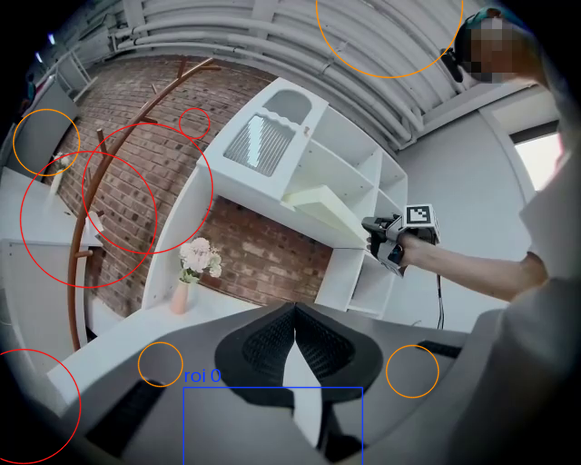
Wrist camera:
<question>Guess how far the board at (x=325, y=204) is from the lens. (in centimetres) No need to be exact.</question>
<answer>38 centimeters</answer>
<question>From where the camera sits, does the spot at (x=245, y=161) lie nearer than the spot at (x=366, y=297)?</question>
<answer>yes</answer>
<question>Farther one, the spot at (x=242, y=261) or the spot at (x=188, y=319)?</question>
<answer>the spot at (x=242, y=261)</answer>
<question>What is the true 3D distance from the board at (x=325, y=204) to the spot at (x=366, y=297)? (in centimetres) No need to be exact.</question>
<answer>66 centimeters</answer>
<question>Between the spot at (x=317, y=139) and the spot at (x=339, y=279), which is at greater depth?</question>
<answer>the spot at (x=317, y=139)</answer>
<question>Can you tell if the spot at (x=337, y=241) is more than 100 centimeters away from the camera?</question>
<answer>no</answer>
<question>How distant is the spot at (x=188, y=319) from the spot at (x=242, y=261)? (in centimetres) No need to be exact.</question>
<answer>37 centimeters</answer>
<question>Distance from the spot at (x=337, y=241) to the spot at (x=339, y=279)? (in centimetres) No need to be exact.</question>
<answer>19 centimeters</answer>
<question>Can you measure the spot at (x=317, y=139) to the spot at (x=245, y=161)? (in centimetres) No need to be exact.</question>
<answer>62 centimeters</answer>
